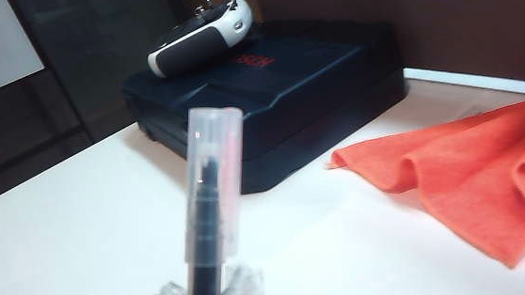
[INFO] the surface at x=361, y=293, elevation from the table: 0.0 cm
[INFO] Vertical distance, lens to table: 25.6 cm
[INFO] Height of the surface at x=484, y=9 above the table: 9.7 cm
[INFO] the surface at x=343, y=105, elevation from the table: 3.9 cm
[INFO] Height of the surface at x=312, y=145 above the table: 1.8 cm
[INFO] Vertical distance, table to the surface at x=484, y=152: 2.1 cm
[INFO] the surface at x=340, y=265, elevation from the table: 0.0 cm
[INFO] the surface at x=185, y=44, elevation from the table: 13.3 cm
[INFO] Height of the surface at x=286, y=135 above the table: 4.7 cm
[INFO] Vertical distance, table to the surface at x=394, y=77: 3.1 cm
